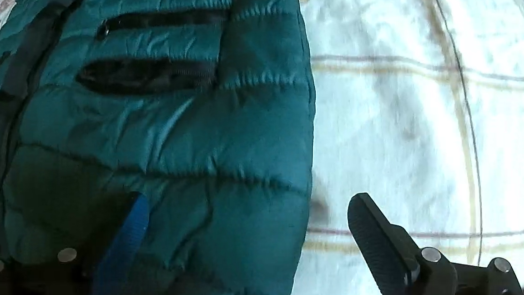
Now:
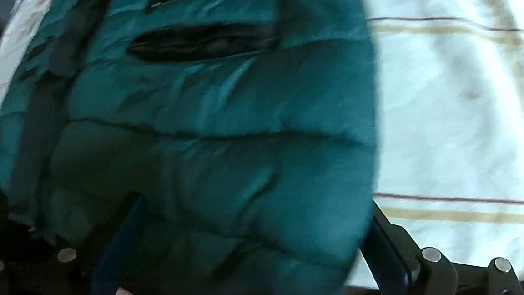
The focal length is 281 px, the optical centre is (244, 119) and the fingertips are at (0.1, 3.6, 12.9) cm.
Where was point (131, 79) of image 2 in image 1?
[80, 109]
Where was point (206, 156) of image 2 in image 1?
[148, 192]
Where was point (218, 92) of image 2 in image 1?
[160, 130]
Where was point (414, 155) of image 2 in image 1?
[351, 192]
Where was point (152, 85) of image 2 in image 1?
[99, 117]
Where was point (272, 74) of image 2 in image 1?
[211, 116]
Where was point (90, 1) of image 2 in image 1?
[47, 19]
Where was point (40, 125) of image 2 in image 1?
out of view
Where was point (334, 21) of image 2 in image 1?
[274, 64]
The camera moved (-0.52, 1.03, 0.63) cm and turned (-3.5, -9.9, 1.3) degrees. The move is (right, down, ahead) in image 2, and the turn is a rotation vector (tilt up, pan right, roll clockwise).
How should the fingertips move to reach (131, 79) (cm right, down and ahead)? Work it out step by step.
In image 1: (80, 109)
Lens distortion: too large to triangulate
Depth by eye ≈ 16.2 cm
Right of the camera ≈ -6.9 cm
Down from the camera ≈ -2.5 cm
From the fingertips = (right, down, depth) - fingertips = (-6.9, -2.5, 16.2) - (0.1, 3.6, 12.9) = (-7.0, -6.1, 3.3) cm
Between the fingers? no
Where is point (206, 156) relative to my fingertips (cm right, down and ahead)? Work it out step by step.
In image 1: (148, 192)
Lens distortion: too large to triangulate
Depth by eye ≈ 11.8 cm
Right of the camera = (x - centre x) · depth / focal length = (206 - 244) · 11.8 / 281 = -1.6 cm
Down from the camera = (y - centre y) · depth / focal length = (156 - 119) · 11.8 / 281 = 1.6 cm
From the fingertips = (right, down, depth) - fingertips = (-1.6, 1.6, 11.8) - (0.1, 3.6, 12.9) = (-1.7, -2.0, -1.1) cm
Between the fingers? no
